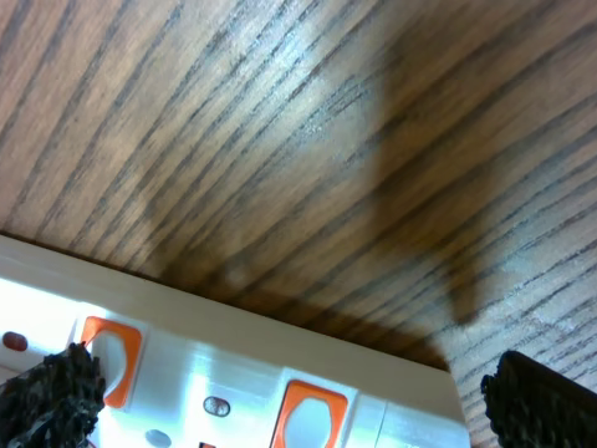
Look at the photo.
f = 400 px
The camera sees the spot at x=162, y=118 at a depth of 0.100 metres.
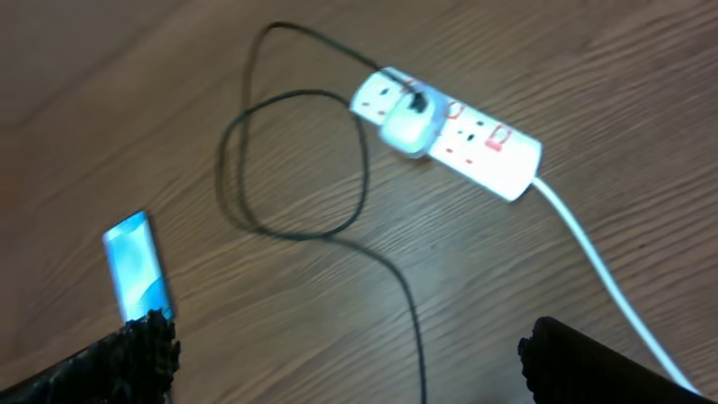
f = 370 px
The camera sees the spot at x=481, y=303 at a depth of 0.369 metres.
